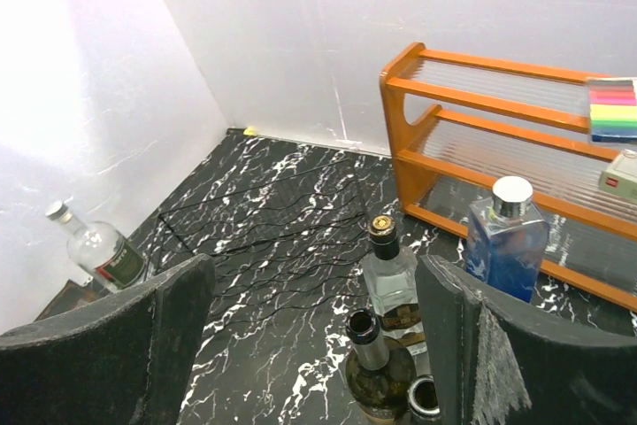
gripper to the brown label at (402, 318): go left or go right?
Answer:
I'd say right.
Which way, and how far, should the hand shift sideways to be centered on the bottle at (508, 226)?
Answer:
For the bottle at (508, 226): 17.1 centimetres right.
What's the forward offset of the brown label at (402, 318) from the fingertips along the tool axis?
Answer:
12.6 centimetres.
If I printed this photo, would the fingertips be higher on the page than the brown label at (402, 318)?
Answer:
Yes.
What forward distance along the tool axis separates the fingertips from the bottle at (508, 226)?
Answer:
13.9 centimetres from the fingertips.
